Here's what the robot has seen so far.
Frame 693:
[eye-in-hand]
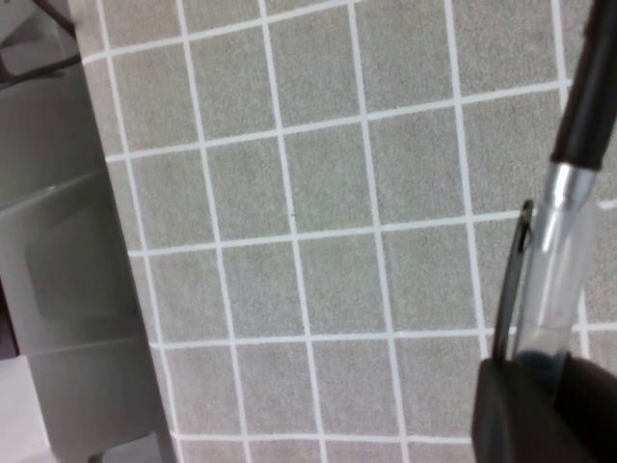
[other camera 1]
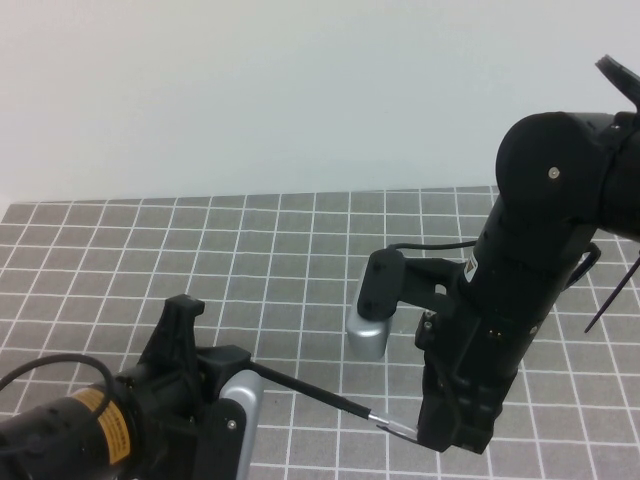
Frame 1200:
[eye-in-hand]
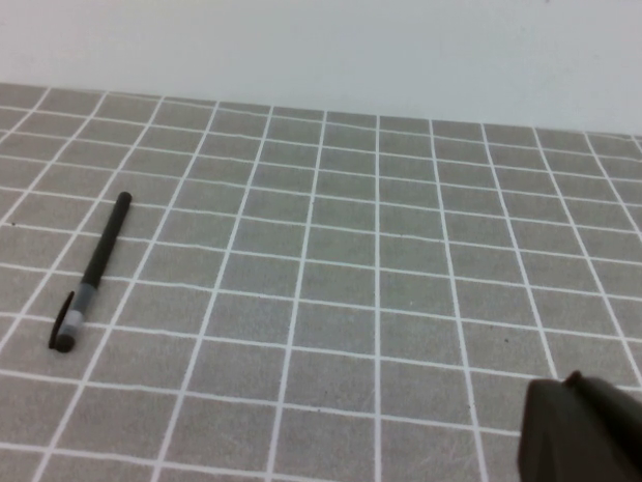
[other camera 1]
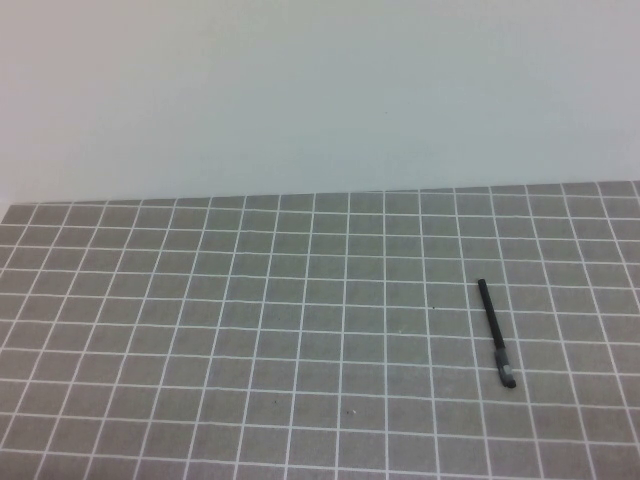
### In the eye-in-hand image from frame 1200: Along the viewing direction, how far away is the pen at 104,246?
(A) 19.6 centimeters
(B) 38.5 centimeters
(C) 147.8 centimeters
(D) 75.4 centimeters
(B)

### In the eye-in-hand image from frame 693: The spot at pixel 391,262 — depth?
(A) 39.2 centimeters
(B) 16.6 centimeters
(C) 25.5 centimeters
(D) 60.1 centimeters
(C)

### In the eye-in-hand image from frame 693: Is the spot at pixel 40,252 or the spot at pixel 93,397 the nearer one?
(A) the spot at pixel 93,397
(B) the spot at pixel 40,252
(B)

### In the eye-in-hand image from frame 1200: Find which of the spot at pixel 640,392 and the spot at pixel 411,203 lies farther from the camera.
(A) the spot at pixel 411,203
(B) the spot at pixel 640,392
(A)

